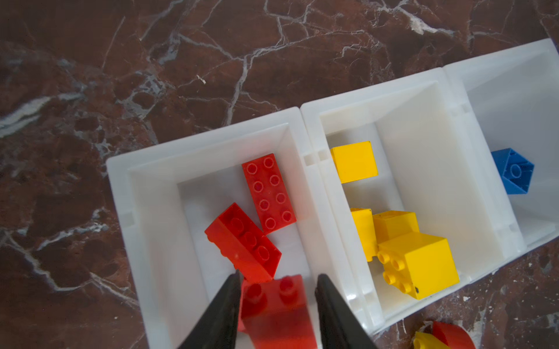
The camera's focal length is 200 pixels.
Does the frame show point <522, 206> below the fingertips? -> No
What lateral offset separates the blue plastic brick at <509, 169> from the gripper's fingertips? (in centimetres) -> Right by 23.2 cm
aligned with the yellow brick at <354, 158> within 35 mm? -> No
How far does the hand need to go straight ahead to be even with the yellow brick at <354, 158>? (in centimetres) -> Roughly 10.6 cm
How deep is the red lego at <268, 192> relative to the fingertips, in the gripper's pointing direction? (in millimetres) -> Roughly 91 mm
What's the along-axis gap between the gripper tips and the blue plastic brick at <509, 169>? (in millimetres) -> Roughly 112 mm
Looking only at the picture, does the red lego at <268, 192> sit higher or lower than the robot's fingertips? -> Higher
